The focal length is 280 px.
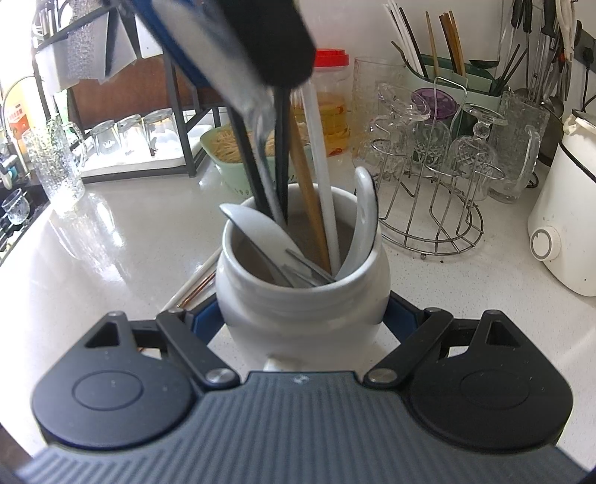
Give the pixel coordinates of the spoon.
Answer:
(269, 190)

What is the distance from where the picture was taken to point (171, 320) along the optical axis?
0.077 m

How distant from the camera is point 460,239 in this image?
28.1cm

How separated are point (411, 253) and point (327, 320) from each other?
0.212 metres

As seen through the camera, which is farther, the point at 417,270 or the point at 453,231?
the point at 453,231

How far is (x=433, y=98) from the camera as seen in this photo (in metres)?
0.253

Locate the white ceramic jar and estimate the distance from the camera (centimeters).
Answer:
[302, 298], 8.2 centimeters

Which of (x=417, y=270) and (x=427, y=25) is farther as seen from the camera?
(x=427, y=25)

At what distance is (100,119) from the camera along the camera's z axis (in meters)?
0.399

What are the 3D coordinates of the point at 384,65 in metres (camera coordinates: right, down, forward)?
(0.124, -0.251, 0.348)

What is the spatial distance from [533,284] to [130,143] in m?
0.649

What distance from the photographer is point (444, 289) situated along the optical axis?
235 mm

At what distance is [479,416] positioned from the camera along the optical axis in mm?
38

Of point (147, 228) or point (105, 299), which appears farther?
point (147, 228)

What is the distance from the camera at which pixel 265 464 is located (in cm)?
3.3

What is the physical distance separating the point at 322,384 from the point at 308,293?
31mm

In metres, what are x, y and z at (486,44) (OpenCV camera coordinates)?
(0.339, -0.344, 0.332)

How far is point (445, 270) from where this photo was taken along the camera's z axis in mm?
251

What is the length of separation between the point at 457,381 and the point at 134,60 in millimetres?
469
